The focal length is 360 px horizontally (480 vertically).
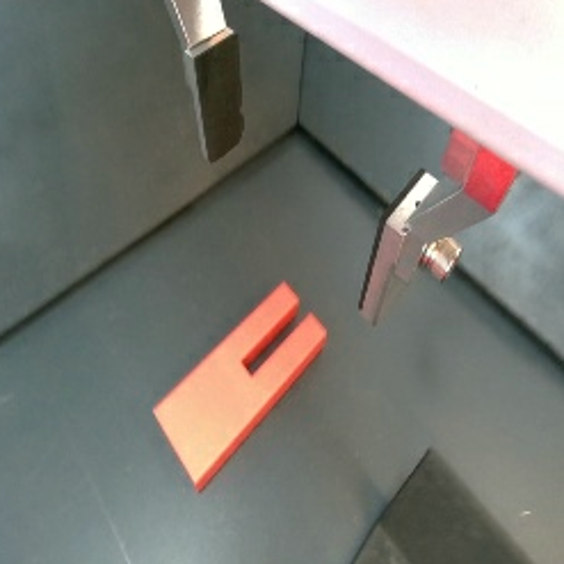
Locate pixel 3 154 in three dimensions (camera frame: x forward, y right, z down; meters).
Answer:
(0.206, -0.166, -0.057)

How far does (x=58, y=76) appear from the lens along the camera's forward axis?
8.60 inches

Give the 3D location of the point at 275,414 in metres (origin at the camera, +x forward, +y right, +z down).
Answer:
(0.212, -0.004, 0.059)

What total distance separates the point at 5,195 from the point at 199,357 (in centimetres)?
13.7

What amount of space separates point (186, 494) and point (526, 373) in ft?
0.732

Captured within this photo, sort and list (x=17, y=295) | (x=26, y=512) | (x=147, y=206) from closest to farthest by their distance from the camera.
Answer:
(x=26, y=512) < (x=17, y=295) < (x=147, y=206)

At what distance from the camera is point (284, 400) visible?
0.217 m

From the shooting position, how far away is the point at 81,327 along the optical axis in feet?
0.746

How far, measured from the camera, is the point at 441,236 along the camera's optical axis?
3.75 inches

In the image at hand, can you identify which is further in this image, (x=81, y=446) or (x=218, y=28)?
(x=81, y=446)

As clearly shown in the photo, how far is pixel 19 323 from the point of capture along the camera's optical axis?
219mm

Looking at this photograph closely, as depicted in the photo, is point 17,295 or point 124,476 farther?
point 17,295

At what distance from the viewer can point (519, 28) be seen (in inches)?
2.12

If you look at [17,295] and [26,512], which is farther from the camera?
[17,295]

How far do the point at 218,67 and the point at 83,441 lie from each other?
16.7 centimetres

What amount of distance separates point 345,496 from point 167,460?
99mm

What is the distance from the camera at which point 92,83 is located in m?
0.229

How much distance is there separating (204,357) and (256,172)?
0.447 ft

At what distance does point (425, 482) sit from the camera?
17.2 cm

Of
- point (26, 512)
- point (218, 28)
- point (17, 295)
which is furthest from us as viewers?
point (17, 295)

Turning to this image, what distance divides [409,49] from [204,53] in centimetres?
9.2

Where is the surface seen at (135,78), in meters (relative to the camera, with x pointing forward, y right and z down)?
(0.244, -0.102, -0.106)

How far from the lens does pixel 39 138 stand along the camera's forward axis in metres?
0.216
